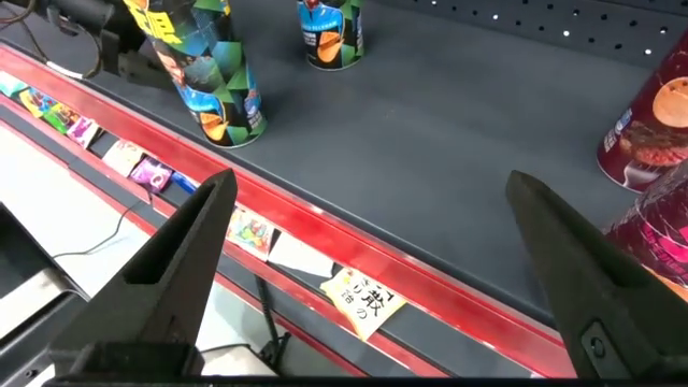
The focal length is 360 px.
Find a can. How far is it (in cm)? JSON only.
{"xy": [185, 26], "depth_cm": 24.3}
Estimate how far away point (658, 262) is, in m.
0.16
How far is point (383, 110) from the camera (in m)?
0.35
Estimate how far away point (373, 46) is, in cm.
41.2
